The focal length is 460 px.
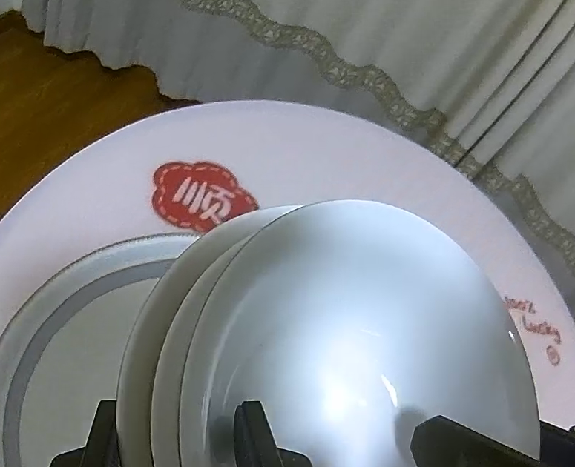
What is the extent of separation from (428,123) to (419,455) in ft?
3.73

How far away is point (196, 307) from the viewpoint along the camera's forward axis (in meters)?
0.11

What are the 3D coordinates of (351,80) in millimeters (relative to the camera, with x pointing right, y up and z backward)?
(177, 397, -1179)

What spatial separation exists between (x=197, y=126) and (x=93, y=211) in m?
0.12

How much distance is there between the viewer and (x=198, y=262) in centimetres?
12.8

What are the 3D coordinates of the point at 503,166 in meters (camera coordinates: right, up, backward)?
(0.557, 0.185, -1.114)

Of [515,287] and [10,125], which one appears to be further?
[10,125]

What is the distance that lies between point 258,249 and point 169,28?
4.323 feet

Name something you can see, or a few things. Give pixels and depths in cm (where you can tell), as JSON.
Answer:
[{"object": "round white table", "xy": [325, 150], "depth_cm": 40.3}, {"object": "small red badge", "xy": [202, 199], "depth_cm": 31.0}, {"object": "grey rim band", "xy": [54, 326]}]

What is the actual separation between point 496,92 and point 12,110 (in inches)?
51.58

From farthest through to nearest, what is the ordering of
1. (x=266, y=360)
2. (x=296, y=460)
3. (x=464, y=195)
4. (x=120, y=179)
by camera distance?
(x=464, y=195), (x=120, y=179), (x=266, y=360), (x=296, y=460)

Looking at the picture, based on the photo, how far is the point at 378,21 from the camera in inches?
41.35

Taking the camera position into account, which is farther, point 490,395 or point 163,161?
point 163,161

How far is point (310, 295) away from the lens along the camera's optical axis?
15.0cm

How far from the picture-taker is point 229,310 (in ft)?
0.38

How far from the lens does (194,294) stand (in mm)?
115

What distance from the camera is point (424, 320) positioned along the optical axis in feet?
0.54

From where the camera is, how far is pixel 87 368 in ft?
0.67
